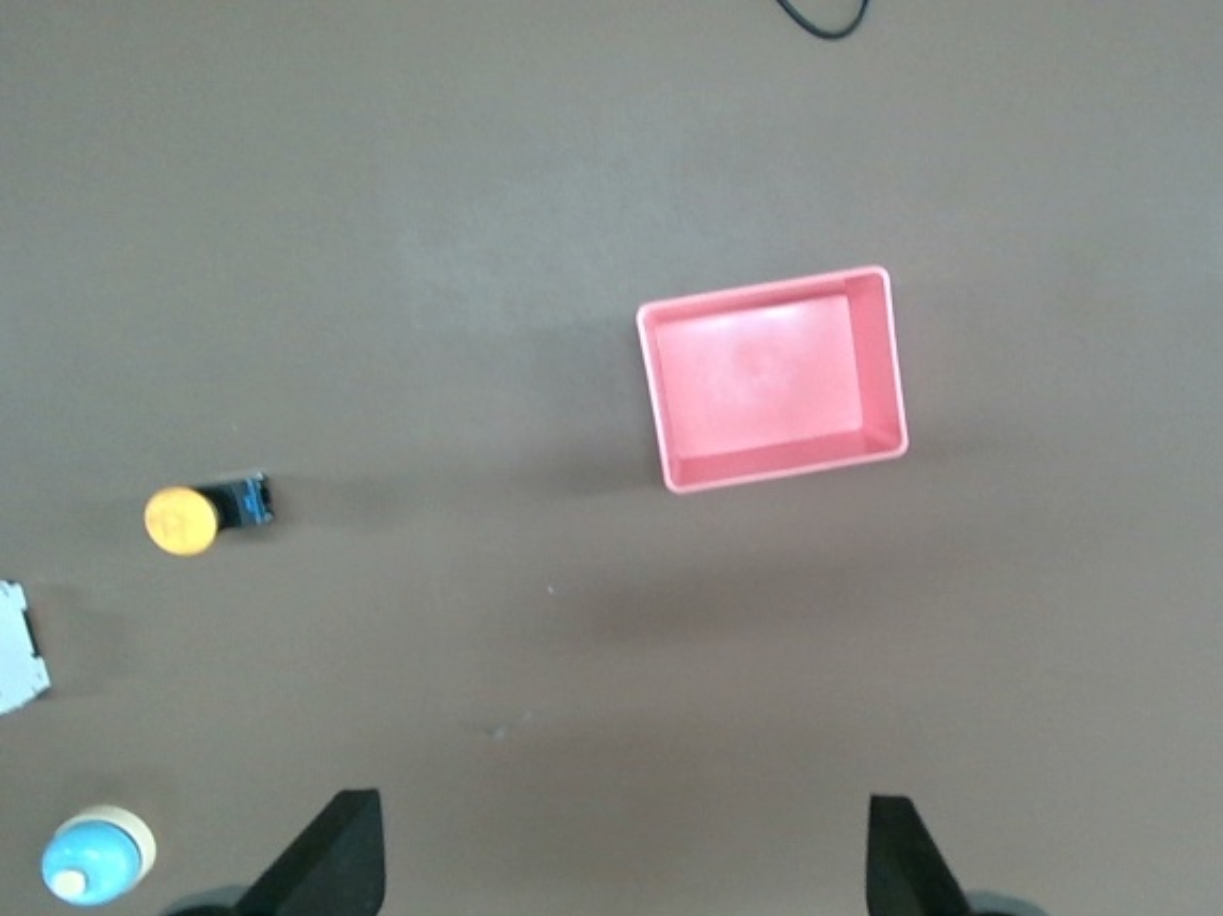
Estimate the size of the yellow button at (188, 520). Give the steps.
True size ≈ 3.8 cm
Endpoints: (146, 520), (216, 520)
Size in pixels = 216 − 146 = 70 px
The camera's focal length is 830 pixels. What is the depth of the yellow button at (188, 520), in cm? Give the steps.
Distance = focal length × true size ÷ size in pixels = 830 × 3.8 ÷ 70 = 45.1 cm
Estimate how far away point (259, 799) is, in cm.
58.3
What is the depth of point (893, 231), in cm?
52.8
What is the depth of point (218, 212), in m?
0.509
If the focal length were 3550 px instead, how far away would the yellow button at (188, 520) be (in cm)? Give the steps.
Distance = focal length × true size ÷ size in pixels = 3550 × 3.8 ÷ 70 = 192.7 cm
